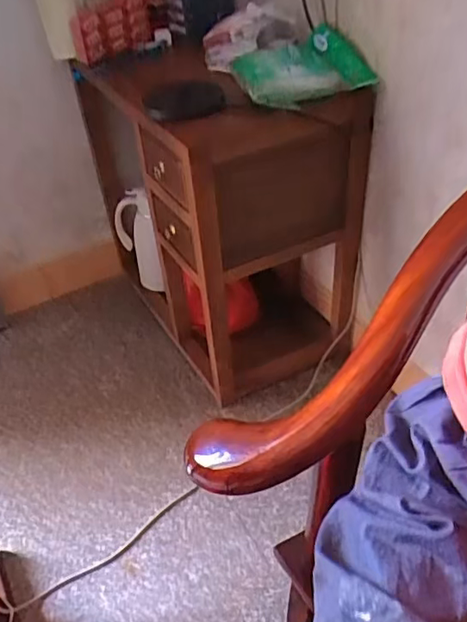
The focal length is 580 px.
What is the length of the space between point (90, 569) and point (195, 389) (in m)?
0.505

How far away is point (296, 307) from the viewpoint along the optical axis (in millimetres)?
1424

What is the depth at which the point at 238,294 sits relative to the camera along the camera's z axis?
1.306 m

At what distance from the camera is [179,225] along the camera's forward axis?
1148mm

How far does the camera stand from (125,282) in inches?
68.92

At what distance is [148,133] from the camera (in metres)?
1.092

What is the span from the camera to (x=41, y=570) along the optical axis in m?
1.065

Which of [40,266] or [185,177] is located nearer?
[185,177]

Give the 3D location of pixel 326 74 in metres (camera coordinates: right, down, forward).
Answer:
(0.155, -0.394, 1.019)

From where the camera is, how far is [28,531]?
3.730ft

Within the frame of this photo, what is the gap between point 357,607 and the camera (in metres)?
0.275

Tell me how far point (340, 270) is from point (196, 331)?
41.7 cm

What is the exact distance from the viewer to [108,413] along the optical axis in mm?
1390

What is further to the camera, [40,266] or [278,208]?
[40,266]

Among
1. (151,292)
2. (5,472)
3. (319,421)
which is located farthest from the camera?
(151,292)

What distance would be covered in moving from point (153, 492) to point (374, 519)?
38.31 inches

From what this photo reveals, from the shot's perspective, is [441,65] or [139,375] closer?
[441,65]

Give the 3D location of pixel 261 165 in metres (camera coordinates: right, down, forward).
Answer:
(0.047, -0.243, 1.009)

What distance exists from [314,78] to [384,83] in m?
0.118

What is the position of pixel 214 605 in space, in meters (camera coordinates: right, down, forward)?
(-0.033, 0.533, 0.994)

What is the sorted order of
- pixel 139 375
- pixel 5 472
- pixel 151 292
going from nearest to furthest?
pixel 5 472 < pixel 139 375 < pixel 151 292

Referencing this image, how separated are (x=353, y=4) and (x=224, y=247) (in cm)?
44.2

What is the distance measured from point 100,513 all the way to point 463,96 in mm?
1019
